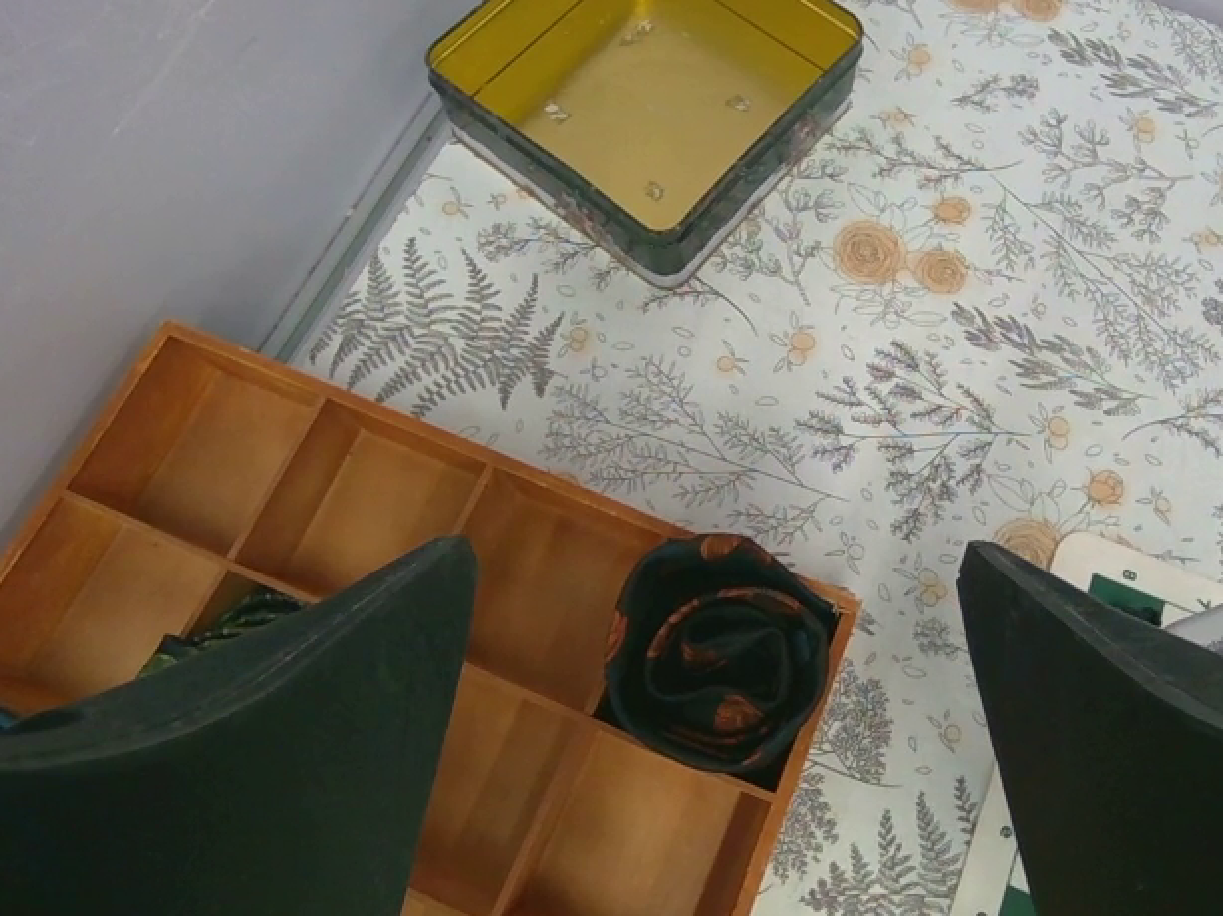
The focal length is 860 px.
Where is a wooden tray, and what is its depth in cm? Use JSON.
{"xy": [550, 791], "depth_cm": 34.1}
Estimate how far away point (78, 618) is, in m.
0.390
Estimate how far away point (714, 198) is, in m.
0.419
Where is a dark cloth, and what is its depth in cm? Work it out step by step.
Position in the image: (720, 636)
Endpoints: (667, 752), (767, 551)
Apparent size = sqrt((767 - 667)^2 + (752 - 551)^2) = 225 px
Actual size ≈ 8.6 cm
Depth = focal length * actual size / apparent size = 860 * 8.6 / 225 = 32.9 cm
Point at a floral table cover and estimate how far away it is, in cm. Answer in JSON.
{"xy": [1142, 293], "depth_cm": 46.5}
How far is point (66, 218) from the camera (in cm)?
34.1
